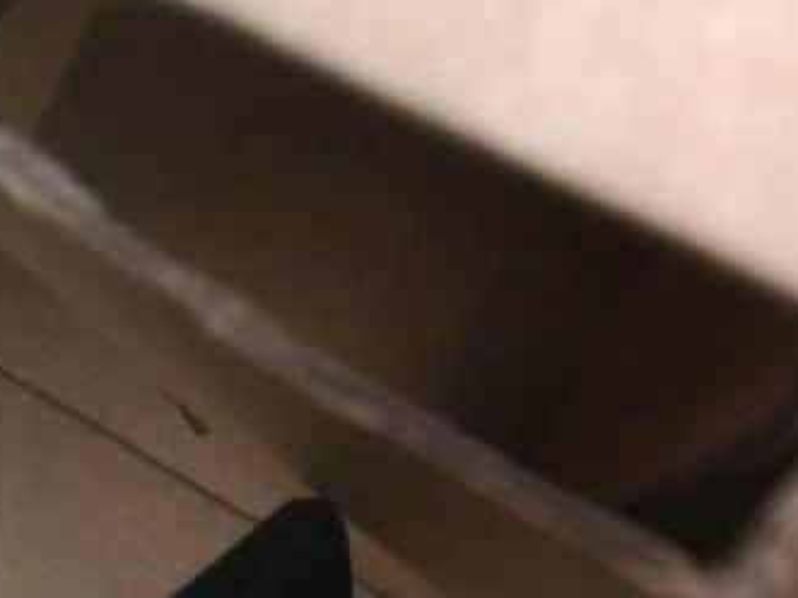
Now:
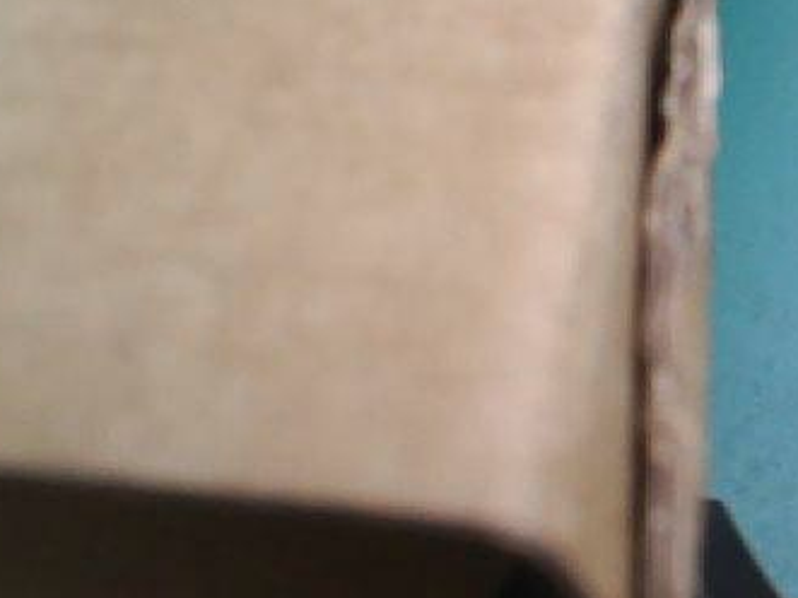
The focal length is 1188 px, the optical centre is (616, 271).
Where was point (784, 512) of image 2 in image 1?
out of view
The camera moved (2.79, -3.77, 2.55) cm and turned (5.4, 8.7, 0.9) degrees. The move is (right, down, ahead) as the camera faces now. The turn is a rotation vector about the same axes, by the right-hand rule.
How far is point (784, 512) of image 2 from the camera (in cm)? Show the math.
Match in image 1: out of view, so can't triangulate
Estimated depth ~ 25.0 cm
